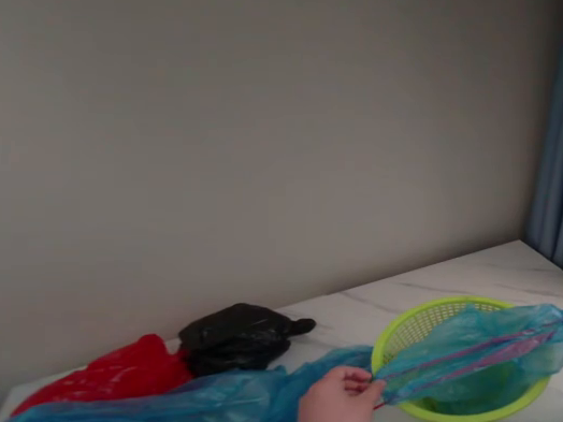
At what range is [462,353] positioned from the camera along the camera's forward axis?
33.9 cm

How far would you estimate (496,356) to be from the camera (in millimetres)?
306

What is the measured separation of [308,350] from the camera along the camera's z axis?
74.2 centimetres

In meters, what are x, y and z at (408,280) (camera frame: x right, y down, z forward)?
(0.272, 0.217, 0.828)

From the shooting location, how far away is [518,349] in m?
0.301

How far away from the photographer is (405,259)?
2.623 feet

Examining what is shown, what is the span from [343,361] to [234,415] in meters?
0.190

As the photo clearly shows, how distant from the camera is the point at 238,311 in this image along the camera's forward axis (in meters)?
0.779

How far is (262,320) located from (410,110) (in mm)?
651

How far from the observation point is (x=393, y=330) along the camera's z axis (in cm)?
47.7

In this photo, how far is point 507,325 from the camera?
36.9cm

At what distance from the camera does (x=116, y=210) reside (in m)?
1.060

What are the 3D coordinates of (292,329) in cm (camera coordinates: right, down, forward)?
(-0.2, 31.4, 73.2)

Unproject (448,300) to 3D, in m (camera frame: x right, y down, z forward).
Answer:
(0.225, 0.176, 0.475)
